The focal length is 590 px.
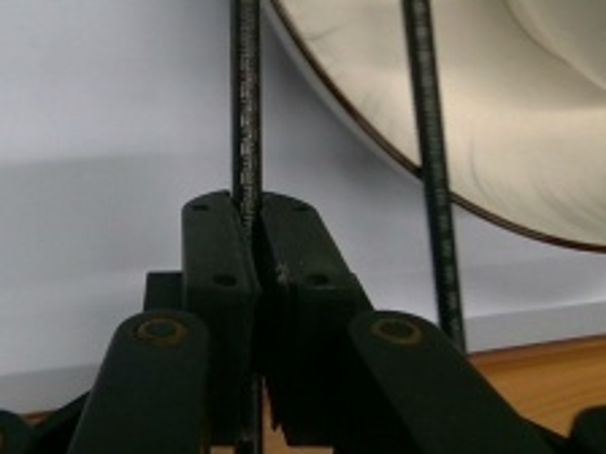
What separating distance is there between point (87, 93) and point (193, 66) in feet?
0.082

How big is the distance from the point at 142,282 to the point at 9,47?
58 mm

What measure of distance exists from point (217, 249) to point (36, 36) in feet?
0.236

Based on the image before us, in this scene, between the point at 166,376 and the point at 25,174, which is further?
the point at 25,174

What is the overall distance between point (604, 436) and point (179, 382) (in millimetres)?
43

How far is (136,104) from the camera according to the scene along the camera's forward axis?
5.00 inches

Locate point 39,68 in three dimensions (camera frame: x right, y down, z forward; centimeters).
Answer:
(-5.6, -3.4, 11.9)

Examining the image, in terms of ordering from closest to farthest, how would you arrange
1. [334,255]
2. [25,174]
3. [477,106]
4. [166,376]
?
[166,376]
[334,255]
[25,174]
[477,106]

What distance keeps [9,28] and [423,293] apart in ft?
0.374

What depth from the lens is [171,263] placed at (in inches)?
4.98

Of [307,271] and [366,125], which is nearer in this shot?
[307,271]

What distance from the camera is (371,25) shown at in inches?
5.65

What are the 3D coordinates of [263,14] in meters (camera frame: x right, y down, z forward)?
(-0.010, -0.050, 0.141)

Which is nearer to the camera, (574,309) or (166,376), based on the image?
(166,376)

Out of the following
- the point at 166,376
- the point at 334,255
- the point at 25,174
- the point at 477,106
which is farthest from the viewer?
the point at 477,106

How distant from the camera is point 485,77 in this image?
0.159m

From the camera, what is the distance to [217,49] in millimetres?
136

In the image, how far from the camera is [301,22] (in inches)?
5.24

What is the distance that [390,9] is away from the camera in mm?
146

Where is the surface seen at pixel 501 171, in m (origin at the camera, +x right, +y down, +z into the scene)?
(0.048, -0.013, 0.154)

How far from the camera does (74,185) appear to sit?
0.120m

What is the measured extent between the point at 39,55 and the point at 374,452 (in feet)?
0.340

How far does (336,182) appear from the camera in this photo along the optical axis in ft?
0.474
